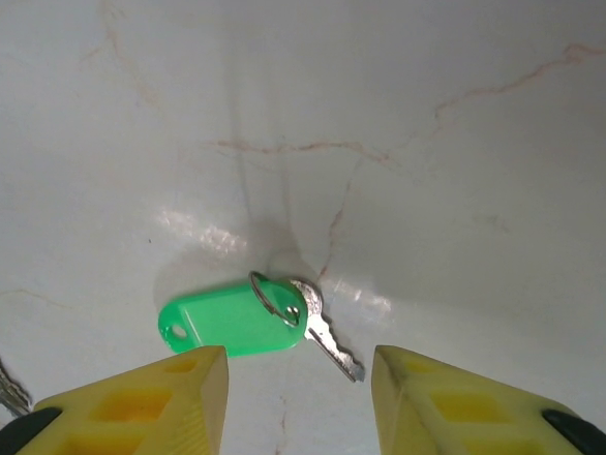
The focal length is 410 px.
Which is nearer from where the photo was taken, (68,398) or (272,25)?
(68,398)

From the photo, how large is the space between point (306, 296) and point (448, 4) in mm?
79

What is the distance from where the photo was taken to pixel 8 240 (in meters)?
0.13

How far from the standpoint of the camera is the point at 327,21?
0.09 meters

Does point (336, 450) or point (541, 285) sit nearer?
point (541, 285)

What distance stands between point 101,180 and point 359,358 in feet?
0.30

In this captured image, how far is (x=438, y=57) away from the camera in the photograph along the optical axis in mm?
90

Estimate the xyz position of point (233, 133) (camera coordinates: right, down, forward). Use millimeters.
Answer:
(-18, -24, 103)

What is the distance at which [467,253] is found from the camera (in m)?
0.10

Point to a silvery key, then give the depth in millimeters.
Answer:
[330, 340], 119 millimeters

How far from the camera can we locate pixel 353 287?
11.3 cm

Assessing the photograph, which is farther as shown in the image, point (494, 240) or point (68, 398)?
point (494, 240)

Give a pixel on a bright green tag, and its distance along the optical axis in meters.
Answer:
(233, 323), 0.121 meters

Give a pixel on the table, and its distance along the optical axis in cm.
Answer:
(431,180), 9.9 cm

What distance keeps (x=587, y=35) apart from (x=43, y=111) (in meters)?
0.13

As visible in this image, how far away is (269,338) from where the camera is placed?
0.12 metres

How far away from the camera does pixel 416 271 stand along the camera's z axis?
0.11 m

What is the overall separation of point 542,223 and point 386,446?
0.06 metres

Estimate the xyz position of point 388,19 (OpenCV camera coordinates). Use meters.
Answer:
(0.019, -0.046, 0.089)

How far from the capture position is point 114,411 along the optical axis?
7.0 cm
